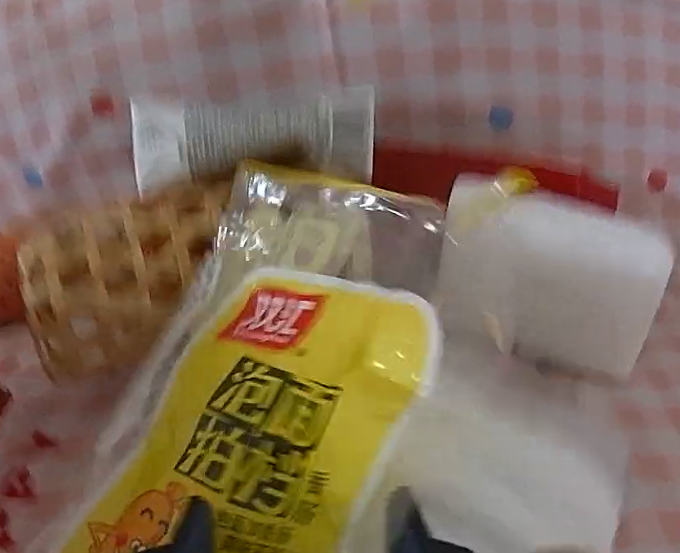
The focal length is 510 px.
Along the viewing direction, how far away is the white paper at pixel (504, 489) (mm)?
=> 134 mm
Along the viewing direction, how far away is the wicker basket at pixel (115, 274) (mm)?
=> 171 mm
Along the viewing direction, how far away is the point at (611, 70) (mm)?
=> 258 mm
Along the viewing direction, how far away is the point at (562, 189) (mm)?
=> 242 mm
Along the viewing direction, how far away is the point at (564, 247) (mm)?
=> 200 mm
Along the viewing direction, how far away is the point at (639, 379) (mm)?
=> 216 mm
